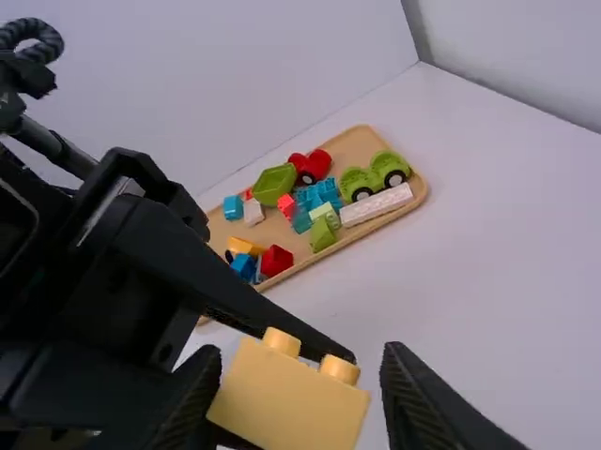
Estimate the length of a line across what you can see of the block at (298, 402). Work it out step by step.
Real span ≈ 3.1 cm
Edges: (230, 370), (360, 431)
Span in pixels = √((360 - 230)² + (431 - 370)²) = 144 px
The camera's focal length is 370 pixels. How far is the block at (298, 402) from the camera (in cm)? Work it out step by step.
Depth = focal length × real span / span in pixels = 370 × 3.1 / 144 = 8.0 cm
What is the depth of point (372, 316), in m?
0.376
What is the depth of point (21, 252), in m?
0.105
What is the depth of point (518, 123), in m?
0.476
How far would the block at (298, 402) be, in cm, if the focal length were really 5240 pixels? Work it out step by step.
Depth = focal length × real span / span in pixels = 5240 × 3.1 / 144 = 112.8 cm
